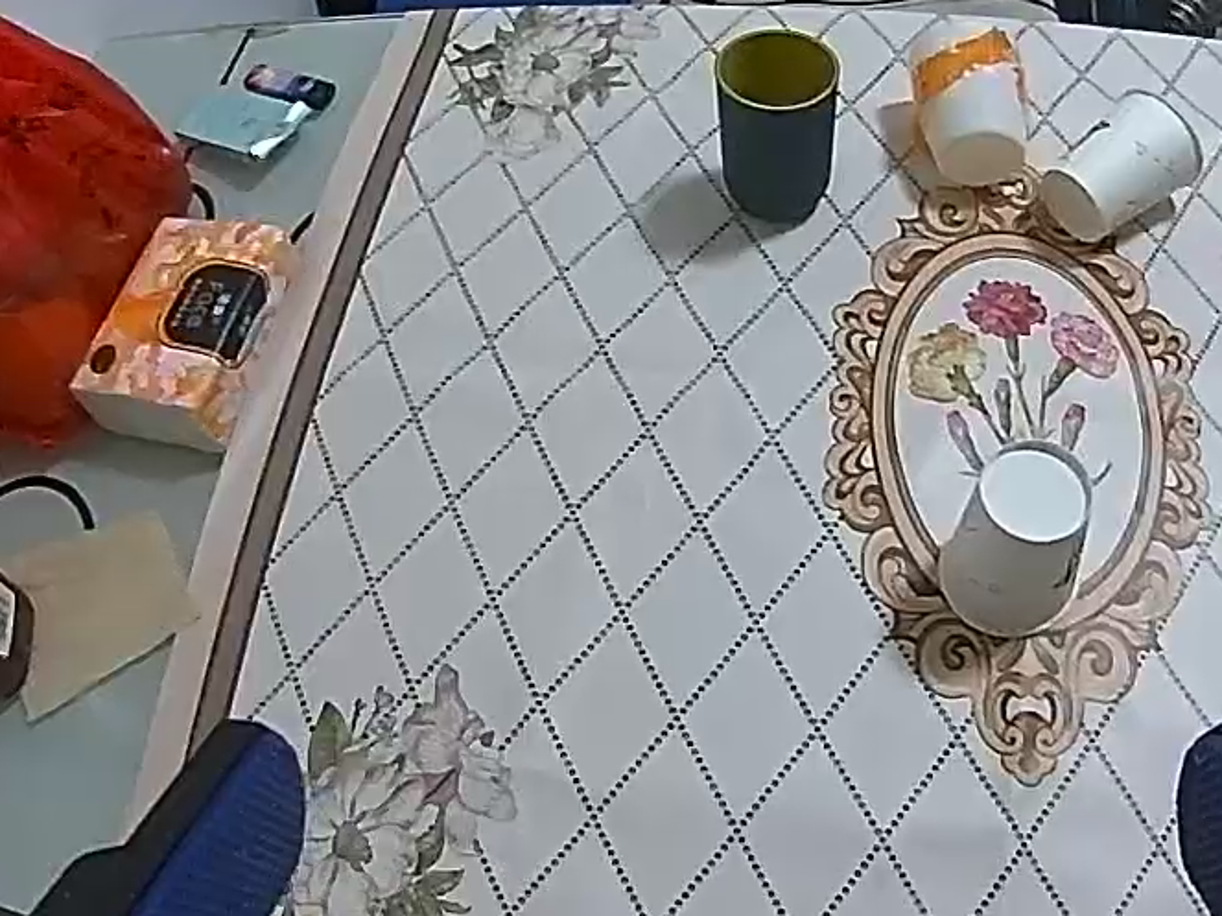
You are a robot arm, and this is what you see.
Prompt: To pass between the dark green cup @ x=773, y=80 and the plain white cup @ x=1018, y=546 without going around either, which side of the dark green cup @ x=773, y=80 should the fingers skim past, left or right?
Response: right

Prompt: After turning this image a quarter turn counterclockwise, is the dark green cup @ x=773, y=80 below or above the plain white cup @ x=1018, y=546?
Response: below

